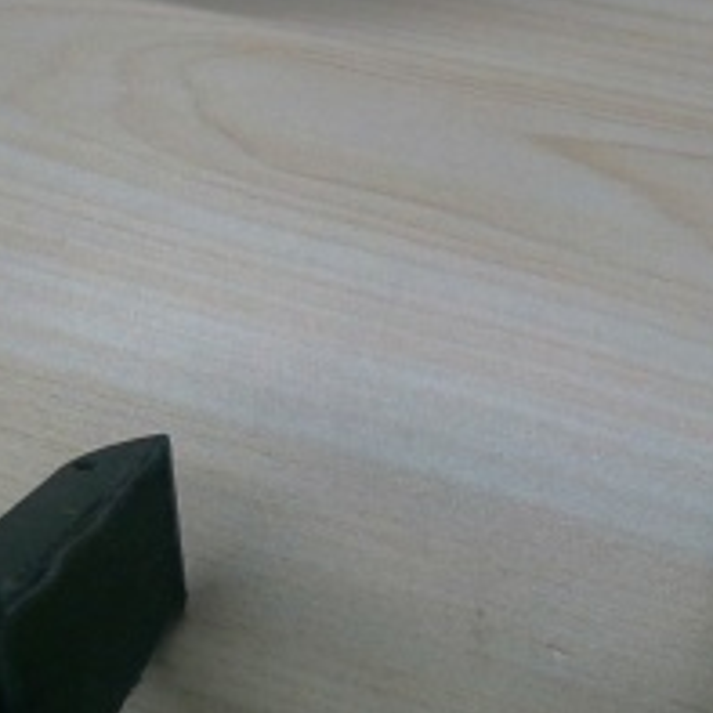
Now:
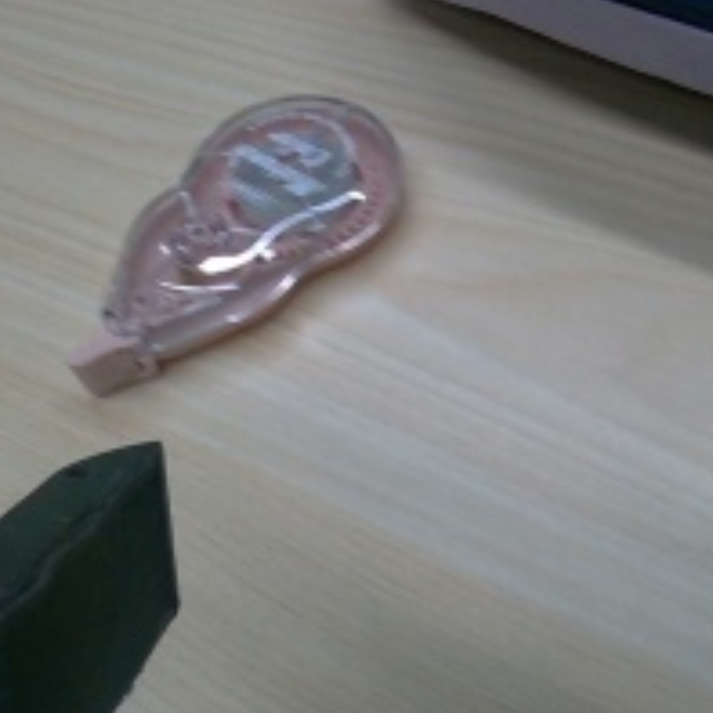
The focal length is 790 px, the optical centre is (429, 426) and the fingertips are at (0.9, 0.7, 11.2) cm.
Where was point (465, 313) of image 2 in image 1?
out of view
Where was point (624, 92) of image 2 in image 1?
out of view
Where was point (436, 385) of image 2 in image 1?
out of view
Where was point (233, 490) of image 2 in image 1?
out of view
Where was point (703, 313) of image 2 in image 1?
[115, 31]
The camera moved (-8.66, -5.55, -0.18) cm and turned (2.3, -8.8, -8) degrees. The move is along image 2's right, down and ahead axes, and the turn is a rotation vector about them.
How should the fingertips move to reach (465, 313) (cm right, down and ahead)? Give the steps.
Match in image 1: out of view, so can't triangulate
Depth by eye ≈ 17.5 cm
Right of the camera = (x − centre x) × depth / focal length = (465 − 429) × 17.5 / 790 = 0.8 cm
Down from the camera = (y − centre y) × depth / focal length = (313 − 426) × 17.5 / 790 = -2.5 cm
Offset = (right, down, depth) − fingertips = (0.8, -2.5, 17.5) − (0.9, 0.7, 11.2) = (-0.1, -3.2, 6.3) cm
Between the fingers? no
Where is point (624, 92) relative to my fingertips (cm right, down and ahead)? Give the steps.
Match in image 1: out of view, so can't triangulate
Depth by eye ≈ 21.0 cm
Right of the camera = (x − centre x) × depth / focal length = (624 − 429) × 21.0 / 790 = 5.2 cm
Down from the camera = (y − centre y) × depth / focal length = (92 − 426) × 21.0 / 790 = -8.9 cm
Offset = (right, down, depth) − fingertips = (5.2, -8.9, 21.0) − (0.9, 0.7, 11.2) = (4.3, -9.6, 9.8) cm
Between the fingers? no
